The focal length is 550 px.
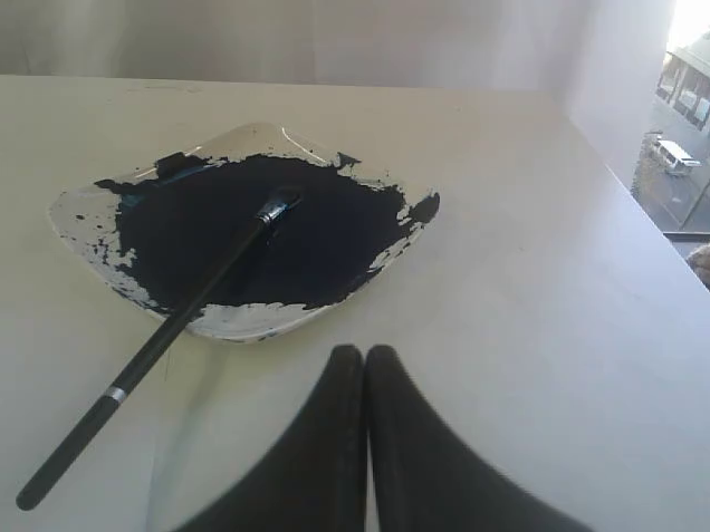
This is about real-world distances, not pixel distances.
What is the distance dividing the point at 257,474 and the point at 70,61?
85.1 centimetres

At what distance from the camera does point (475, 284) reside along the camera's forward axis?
15.72 inches

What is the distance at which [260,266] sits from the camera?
39.7 cm

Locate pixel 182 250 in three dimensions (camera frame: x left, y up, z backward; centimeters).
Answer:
(12.8, 1.2, -40.9)

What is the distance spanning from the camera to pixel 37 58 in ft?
2.510

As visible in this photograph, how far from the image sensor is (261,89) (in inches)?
27.49

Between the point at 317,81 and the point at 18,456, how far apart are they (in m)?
0.632

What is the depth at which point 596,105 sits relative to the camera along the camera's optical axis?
0.815 meters

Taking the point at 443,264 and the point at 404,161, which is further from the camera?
the point at 404,161

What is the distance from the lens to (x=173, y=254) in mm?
405

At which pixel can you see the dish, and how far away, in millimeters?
(256, 321), 346 millimeters

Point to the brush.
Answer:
[166, 338]

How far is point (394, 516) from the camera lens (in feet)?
0.208

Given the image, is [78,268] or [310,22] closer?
[78,268]

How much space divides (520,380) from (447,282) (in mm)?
94

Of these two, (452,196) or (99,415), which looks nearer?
(99,415)

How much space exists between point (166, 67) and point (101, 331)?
1.771ft

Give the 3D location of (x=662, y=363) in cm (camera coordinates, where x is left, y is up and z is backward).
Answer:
(-19.1, -6.0, -34.8)

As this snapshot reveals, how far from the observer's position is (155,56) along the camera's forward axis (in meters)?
0.759
